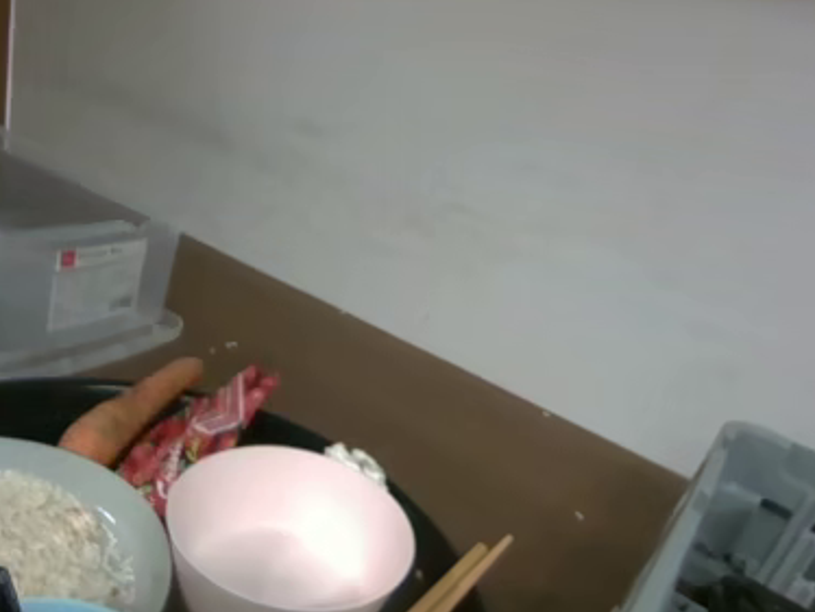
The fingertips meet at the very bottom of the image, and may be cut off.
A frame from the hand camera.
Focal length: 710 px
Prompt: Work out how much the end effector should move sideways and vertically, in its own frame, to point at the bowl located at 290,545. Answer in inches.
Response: Left: 1.4 in, down: 7.5 in.

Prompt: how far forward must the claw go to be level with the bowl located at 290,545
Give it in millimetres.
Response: 237 mm.

